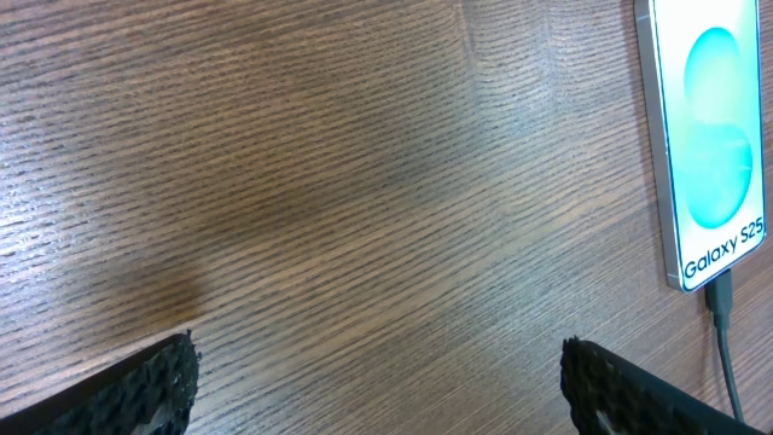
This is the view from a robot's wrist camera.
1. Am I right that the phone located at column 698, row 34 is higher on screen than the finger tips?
yes
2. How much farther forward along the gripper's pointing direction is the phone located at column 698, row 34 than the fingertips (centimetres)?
11.5 centimetres
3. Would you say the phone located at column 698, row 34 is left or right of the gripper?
right
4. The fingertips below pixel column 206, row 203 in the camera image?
yes
